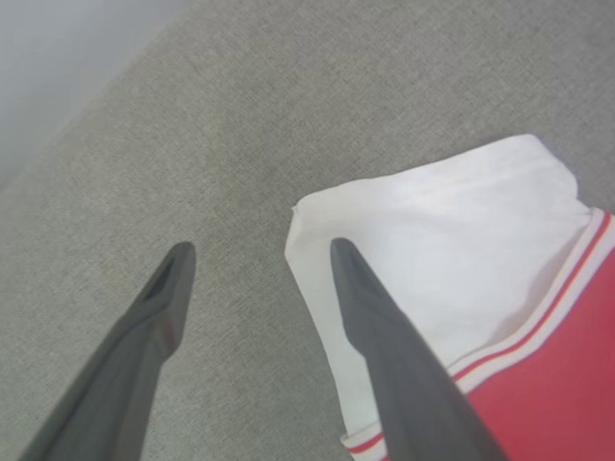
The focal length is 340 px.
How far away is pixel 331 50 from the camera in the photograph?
190 millimetres

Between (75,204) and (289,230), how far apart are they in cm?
14.0

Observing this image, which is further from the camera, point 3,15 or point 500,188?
point 3,15

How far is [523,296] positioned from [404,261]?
2.31 inches

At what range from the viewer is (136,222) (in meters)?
0.20

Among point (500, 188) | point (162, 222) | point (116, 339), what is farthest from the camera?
point (162, 222)

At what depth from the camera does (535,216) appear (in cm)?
17.0

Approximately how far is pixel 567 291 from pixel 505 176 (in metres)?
0.06

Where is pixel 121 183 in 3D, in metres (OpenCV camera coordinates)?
(-0.114, -0.029, 0.202)

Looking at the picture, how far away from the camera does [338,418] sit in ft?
0.60

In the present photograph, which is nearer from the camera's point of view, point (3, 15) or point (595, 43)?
point (595, 43)

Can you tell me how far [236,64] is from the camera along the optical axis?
19.8 centimetres

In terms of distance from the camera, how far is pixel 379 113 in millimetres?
185

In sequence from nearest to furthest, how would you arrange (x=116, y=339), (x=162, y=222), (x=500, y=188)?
(x=116, y=339), (x=500, y=188), (x=162, y=222)

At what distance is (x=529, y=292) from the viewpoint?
0.564 feet

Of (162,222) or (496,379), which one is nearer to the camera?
(496,379)

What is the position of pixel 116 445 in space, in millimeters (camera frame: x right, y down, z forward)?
(-32, 37, 55)

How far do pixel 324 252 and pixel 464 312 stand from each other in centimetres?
7.4

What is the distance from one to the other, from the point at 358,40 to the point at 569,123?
11.6 centimetres

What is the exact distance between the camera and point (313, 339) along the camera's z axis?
184mm

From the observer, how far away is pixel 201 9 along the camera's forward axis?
0.20m

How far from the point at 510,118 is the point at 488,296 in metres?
0.09

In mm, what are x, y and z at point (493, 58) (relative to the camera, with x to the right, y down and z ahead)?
(97, -90, 180)
